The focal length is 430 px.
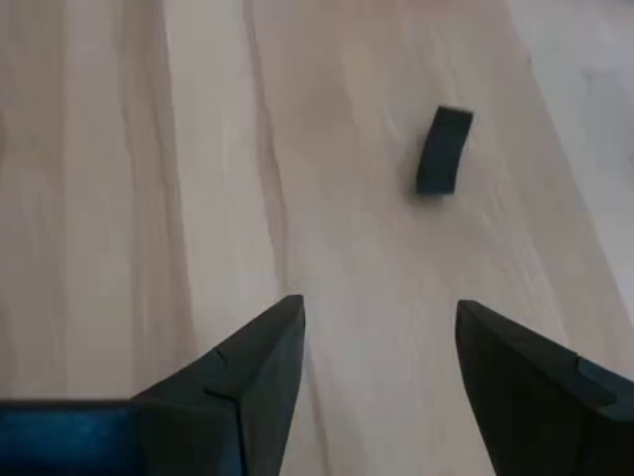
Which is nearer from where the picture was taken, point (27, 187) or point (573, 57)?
point (27, 187)

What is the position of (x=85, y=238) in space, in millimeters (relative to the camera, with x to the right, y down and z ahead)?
(-97, 0, 184)

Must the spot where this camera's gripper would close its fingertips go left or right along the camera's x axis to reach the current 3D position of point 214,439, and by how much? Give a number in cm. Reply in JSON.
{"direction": "left", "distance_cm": 3.0}

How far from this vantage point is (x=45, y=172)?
0.190 metres

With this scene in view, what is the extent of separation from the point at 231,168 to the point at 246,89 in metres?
0.048

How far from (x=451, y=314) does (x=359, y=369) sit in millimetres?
55

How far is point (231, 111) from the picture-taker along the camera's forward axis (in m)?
0.221

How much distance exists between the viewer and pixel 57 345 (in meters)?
0.168

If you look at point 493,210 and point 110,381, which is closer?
point 110,381

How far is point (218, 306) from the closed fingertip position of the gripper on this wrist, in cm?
9.9

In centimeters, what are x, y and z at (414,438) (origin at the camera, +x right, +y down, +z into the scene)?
(4.3, 8.8, 18.4)

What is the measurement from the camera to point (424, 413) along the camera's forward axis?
18.9 centimetres

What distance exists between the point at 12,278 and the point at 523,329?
183 mm

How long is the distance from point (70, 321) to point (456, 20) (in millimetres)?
288

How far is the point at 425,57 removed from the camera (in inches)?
10.50

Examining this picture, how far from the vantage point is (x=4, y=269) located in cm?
17.3

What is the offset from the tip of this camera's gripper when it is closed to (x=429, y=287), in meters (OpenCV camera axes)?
(0.039, 0.006, 0.103)

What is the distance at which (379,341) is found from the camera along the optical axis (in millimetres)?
196

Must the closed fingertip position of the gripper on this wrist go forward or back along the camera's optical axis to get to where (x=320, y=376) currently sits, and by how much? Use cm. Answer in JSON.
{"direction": "forward", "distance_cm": 7.7}

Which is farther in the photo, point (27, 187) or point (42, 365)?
point (27, 187)

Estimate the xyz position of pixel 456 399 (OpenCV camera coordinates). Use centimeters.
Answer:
(6.5, 7.5, 19.4)

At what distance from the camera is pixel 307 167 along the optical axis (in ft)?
0.720

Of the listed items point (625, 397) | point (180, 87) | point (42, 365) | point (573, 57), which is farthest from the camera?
point (573, 57)

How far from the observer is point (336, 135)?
0.230 m

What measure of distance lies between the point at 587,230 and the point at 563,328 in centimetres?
6.8

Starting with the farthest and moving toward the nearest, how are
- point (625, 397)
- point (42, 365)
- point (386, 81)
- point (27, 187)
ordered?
1. point (386, 81)
2. point (27, 187)
3. point (42, 365)
4. point (625, 397)

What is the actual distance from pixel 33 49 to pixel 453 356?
247 mm
